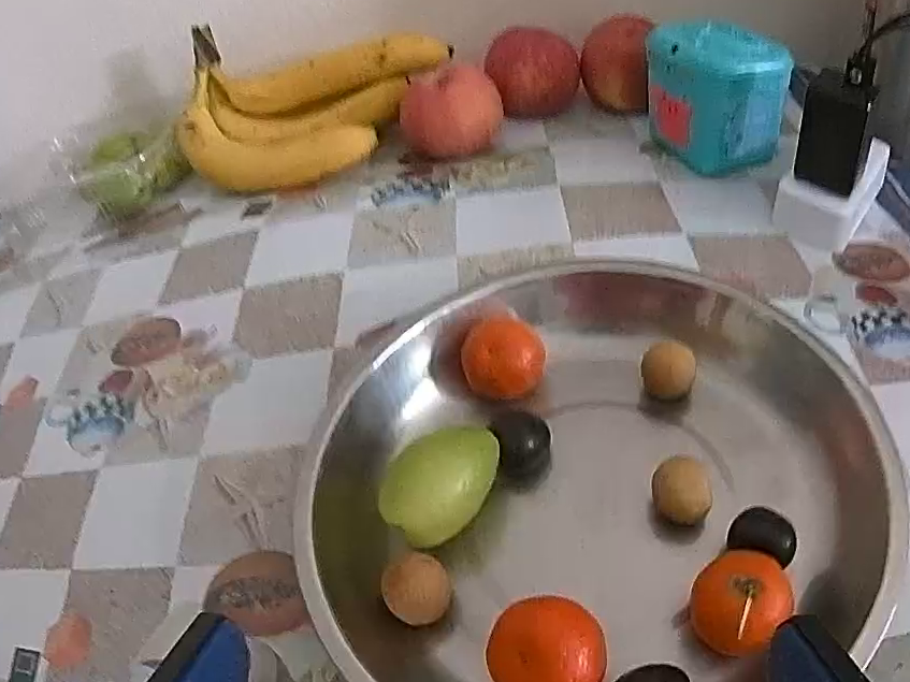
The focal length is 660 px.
To grasp the small brown fruit at pixel column 413, row 582, the gripper must open about 25 mm.
Between the teal box at pixel column 718, row 78 and the small brown fruit at pixel column 413, row 582, the lens is nearest to the small brown fruit.
In the real scene, the small brown fruit at pixel column 413, row 582 and the teal box at pixel column 718, row 78 are separated by 330 mm, point to point.
